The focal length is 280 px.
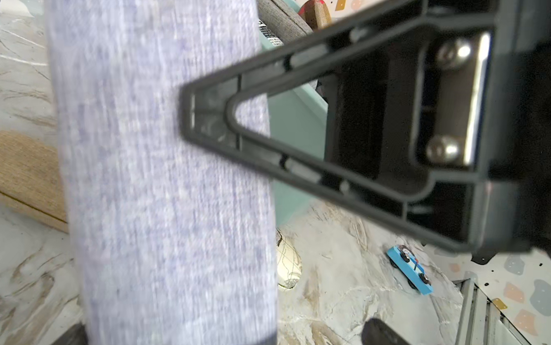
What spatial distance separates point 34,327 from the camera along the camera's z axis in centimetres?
17.4

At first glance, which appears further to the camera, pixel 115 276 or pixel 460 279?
pixel 460 279

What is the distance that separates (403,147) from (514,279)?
674 millimetres

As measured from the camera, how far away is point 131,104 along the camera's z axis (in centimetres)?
6.9

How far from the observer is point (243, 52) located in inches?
3.21

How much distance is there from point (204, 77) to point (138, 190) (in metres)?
0.034

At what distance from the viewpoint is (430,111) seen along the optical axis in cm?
8.2

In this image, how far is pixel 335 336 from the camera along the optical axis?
13.38 inches

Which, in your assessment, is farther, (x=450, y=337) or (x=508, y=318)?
(x=508, y=318)

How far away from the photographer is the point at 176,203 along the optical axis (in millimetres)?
76

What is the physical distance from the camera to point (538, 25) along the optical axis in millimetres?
75

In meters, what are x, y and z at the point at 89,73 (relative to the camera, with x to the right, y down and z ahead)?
(-0.049, -0.024, 0.065)

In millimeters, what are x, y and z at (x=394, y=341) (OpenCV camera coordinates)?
(33, 45, 86)

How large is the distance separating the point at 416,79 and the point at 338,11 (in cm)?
66.5

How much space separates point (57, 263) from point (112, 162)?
21.2 cm

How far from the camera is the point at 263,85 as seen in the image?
0.077m

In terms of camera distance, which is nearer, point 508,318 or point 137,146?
point 137,146

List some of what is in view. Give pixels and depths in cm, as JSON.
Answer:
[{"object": "tan case", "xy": [13, 173], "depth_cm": 19.5}]
